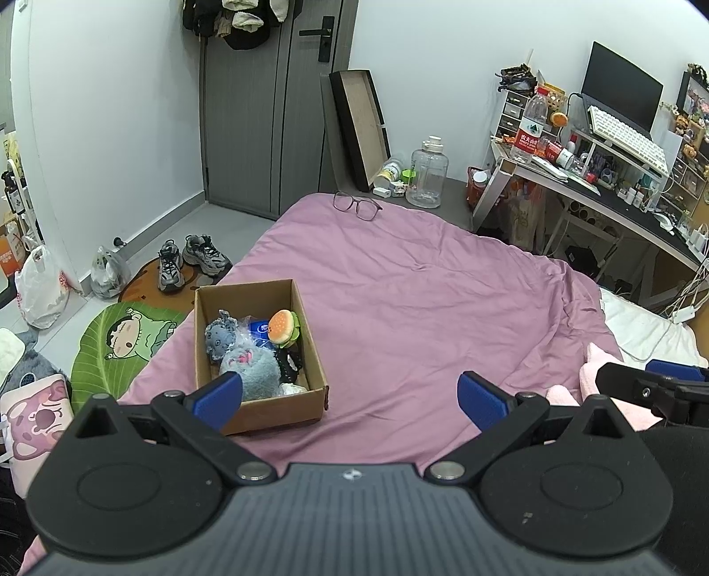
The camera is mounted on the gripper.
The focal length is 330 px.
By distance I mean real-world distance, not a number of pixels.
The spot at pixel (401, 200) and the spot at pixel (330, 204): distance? About 10.6 inches, straight-line.
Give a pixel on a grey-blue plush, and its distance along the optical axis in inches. (220, 339), 16.4 inches
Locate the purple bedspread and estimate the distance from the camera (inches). (408, 310), 23.1 inches
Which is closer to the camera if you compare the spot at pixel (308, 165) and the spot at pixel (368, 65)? The spot at pixel (368, 65), it seems.
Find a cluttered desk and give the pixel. (621, 177)
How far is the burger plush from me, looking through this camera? Somewhere near 17.4 inches.
